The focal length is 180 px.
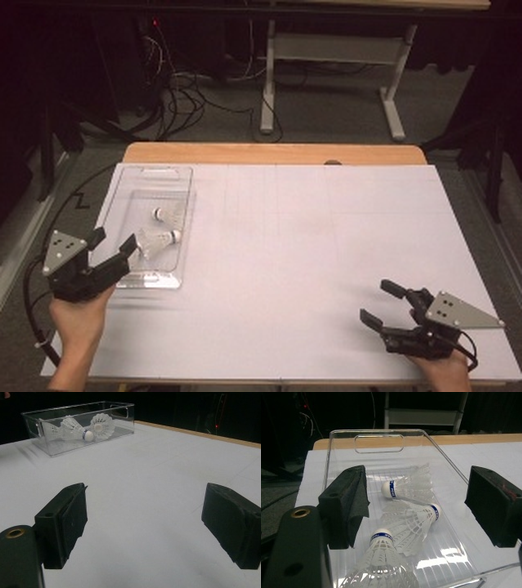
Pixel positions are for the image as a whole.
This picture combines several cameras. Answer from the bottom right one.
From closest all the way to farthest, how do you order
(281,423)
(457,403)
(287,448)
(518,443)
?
(518,443) → (281,423) → (287,448) → (457,403)

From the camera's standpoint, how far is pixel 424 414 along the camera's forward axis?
165.5 centimetres

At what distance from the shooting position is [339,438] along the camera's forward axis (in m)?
0.297

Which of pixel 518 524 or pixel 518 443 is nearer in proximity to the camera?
pixel 518 524

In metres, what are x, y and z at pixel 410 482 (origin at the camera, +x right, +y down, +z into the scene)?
(0.028, -0.011, 0.254)

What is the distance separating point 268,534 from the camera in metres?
1.012

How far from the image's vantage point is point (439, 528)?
24.3 cm

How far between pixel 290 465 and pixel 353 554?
1.510 m

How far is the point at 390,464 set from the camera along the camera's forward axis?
1.193 ft

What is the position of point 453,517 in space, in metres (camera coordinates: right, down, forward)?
(0.093, 0.041, 0.260)

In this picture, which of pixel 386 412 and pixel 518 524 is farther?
pixel 386 412

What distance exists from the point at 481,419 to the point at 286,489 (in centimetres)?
190.5

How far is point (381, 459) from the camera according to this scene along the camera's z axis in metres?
0.377

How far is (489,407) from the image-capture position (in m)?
1.654

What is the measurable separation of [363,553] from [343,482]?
0.146 metres

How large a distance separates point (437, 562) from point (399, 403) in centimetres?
161.2

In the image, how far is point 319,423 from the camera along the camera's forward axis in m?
1.631
